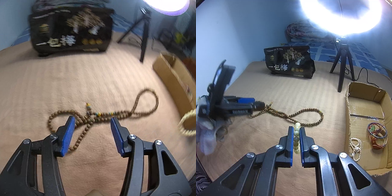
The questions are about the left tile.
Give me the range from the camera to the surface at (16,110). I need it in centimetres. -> It's about 14.1cm away.
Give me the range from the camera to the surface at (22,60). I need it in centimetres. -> It's about 21.0cm away.
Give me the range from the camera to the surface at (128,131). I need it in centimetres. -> It's about 8.4cm away.
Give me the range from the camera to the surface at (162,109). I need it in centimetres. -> It's about 19.8cm away.
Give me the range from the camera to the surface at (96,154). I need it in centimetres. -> It's about 13.5cm away.
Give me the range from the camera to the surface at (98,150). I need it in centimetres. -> It's about 13.9cm away.
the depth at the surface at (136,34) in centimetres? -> I'd say 46.8cm.
